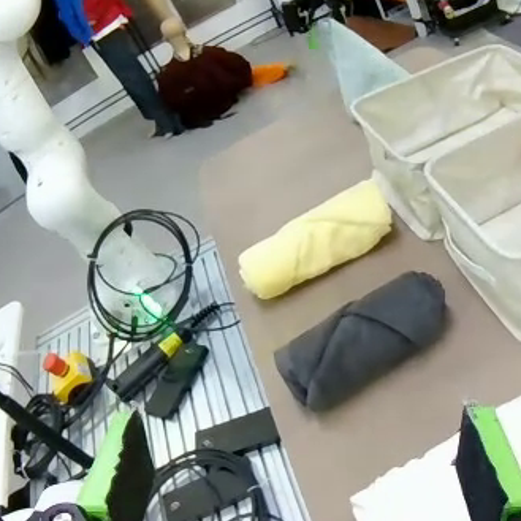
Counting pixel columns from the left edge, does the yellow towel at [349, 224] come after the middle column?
Yes.

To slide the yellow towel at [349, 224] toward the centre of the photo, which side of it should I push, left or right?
Right.

